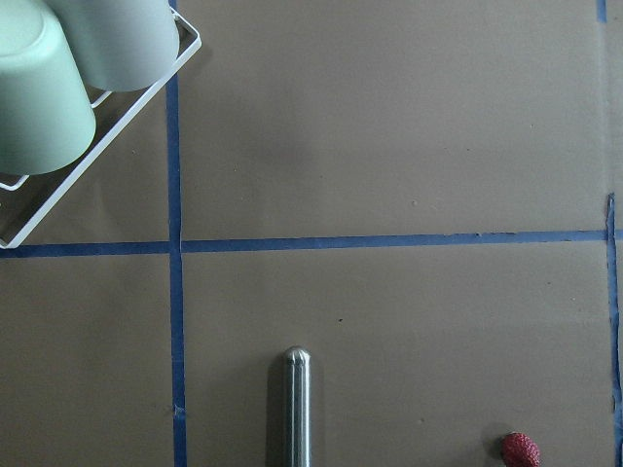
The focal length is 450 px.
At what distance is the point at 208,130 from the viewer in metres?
0.38

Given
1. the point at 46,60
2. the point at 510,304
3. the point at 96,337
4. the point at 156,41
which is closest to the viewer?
the point at 46,60

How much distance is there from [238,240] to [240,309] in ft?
0.19

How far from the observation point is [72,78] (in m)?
0.25

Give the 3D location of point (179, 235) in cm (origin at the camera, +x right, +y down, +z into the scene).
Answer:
(-10.9, 0.0, 37.2)

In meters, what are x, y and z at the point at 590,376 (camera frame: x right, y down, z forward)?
(0.260, 0.131, 0.421)

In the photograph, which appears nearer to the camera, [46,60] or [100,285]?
[46,60]

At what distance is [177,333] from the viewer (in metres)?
0.37

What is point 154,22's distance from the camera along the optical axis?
0.26 m

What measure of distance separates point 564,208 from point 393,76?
20.1 cm

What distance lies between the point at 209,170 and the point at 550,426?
0.38 metres

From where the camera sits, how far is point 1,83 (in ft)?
0.72

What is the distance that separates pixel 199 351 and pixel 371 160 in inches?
8.59

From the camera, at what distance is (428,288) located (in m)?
0.40

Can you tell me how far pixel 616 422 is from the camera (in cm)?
42.3

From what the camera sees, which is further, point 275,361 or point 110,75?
point 275,361

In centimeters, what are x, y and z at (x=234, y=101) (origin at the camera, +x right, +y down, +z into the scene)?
(-6.5, -11.3, 38.1)

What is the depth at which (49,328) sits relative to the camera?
35.5cm

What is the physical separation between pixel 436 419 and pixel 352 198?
0.21 m

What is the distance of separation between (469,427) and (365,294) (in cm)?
15.3

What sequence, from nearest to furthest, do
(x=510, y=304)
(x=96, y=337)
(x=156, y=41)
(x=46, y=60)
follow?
1. (x=46, y=60)
2. (x=156, y=41)
3. (x=96, y=337)
4. (x=510, y=304)

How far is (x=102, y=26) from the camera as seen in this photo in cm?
24.3
